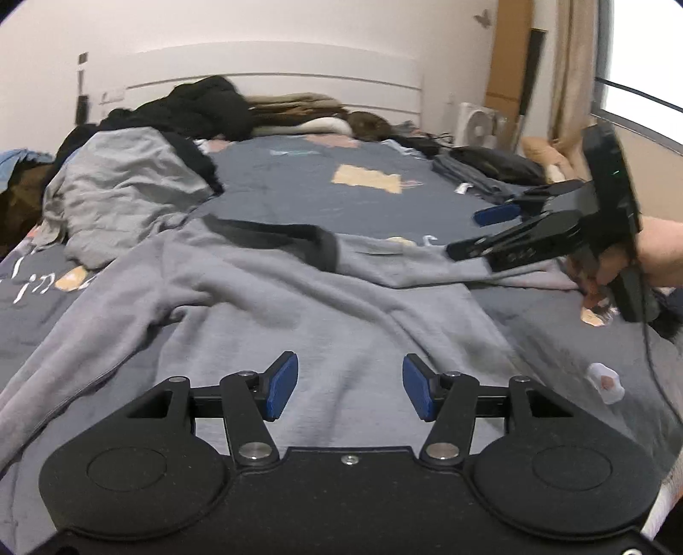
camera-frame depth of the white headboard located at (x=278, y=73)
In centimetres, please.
135.9 cm
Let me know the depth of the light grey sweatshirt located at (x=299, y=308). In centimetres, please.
35.8 cm
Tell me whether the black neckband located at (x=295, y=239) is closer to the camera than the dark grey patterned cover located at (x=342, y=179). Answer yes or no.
yes
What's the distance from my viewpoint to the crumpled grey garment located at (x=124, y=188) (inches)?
16.6 in
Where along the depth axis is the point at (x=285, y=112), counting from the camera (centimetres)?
123.3 cm
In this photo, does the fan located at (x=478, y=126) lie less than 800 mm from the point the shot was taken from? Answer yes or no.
no
